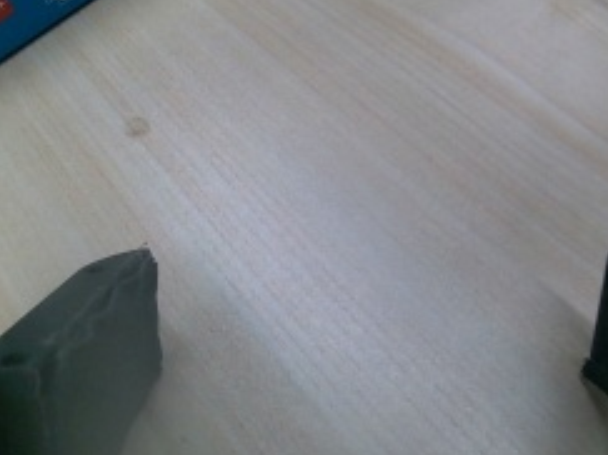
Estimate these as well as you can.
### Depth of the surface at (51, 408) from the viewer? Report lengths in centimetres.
6 cm from the camera.

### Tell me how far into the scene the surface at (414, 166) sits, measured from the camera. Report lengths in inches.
5 in.

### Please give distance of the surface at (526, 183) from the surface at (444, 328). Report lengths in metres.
About 0.04 m, straight-line.

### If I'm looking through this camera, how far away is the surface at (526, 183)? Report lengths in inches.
Maybe 5 in.

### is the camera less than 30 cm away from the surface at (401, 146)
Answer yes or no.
Yes.

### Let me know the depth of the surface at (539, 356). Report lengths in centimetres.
Roughly 10 cm.

